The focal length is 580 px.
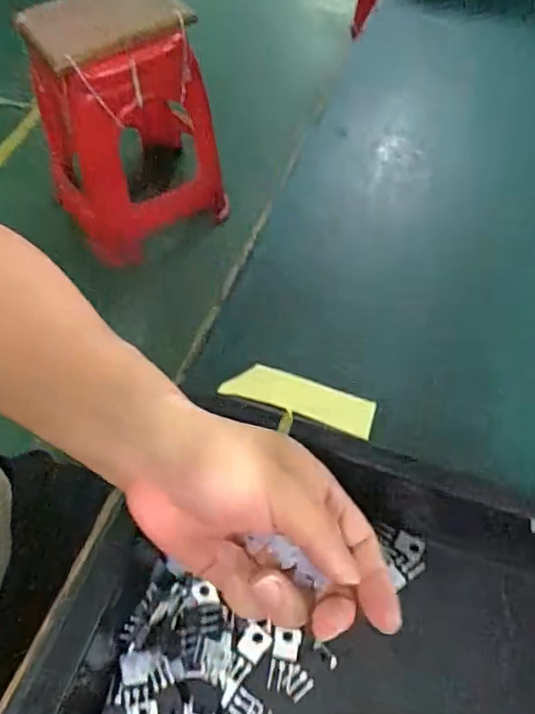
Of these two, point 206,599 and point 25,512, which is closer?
point 206,599

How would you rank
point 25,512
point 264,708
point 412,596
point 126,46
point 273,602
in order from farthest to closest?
point 126,46, point 25,512, point 412,596, point 264,708, point 273,602

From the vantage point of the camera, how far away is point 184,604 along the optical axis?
13.50 inches

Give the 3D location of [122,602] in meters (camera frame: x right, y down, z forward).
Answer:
(-0.089, 0.151, 0.343)

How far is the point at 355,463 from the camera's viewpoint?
0.33 m

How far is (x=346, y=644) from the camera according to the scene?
34.0cm

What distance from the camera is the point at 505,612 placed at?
13.80 inches

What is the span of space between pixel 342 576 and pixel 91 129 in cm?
119.1

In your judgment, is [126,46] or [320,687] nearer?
[320,687]

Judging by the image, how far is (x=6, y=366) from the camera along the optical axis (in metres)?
0.33

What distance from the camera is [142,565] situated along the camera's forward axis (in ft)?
1.15

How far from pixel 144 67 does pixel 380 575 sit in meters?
1.21

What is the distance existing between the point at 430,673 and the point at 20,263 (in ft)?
1.12

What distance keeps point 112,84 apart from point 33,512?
0.92 meters

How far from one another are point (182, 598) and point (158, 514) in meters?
0.10

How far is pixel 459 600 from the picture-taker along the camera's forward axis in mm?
353

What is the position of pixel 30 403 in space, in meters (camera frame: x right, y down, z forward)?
(-0.135, 0.027, 0.322)

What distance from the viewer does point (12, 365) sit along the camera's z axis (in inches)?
12.87

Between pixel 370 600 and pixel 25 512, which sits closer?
pixel 370 600

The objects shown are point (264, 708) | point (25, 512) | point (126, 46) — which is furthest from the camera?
point (126, 46)

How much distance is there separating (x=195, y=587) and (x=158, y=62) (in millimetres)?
1164

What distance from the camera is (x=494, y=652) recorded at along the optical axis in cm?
33.9

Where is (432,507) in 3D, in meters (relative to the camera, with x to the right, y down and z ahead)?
(0.099, 0.091, 0.350)
